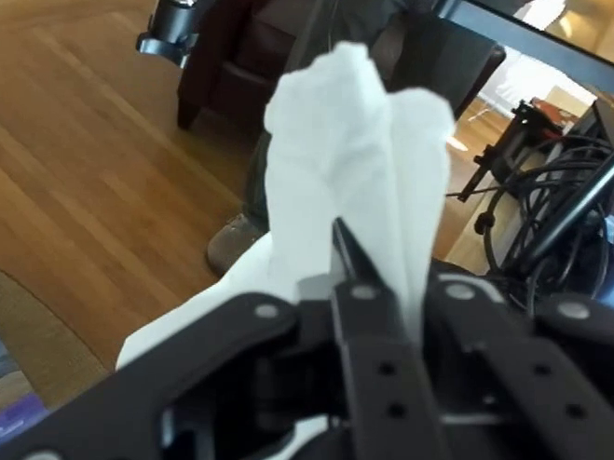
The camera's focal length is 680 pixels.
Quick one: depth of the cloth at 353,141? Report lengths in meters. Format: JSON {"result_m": 0.160}
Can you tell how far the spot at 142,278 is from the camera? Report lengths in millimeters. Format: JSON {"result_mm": 1650}
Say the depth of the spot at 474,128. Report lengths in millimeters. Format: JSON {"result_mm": 2706}
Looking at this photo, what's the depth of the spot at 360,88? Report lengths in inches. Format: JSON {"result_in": 6.4}
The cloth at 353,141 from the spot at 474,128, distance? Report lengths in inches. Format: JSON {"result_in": 104.3}
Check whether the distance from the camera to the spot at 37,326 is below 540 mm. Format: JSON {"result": false}
